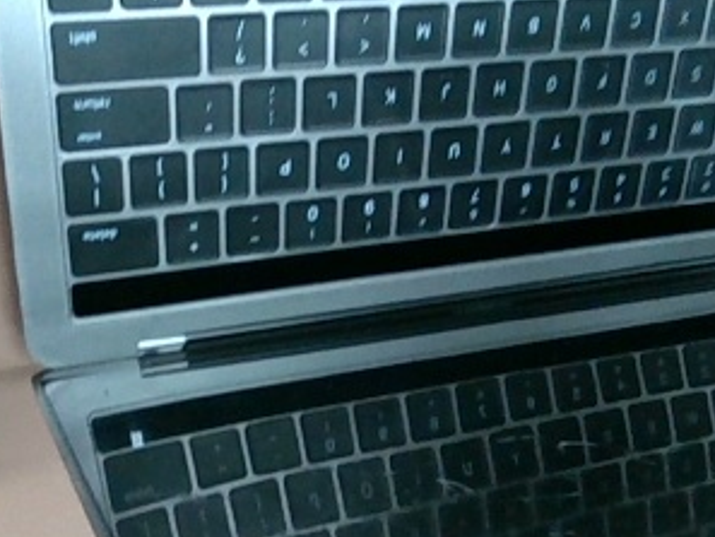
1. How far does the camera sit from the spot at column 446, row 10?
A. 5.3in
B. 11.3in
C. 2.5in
B. 11.3in
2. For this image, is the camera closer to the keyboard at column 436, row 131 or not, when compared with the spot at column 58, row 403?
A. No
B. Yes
A. No
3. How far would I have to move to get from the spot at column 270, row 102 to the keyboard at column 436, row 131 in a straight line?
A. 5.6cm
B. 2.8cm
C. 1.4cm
A. 5.6cm
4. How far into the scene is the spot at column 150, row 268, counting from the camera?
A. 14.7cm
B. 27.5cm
B. 27.5cm
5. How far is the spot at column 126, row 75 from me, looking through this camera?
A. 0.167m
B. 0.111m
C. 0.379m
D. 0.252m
D. 0.252m
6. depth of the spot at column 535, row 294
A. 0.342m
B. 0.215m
A. 0.342m
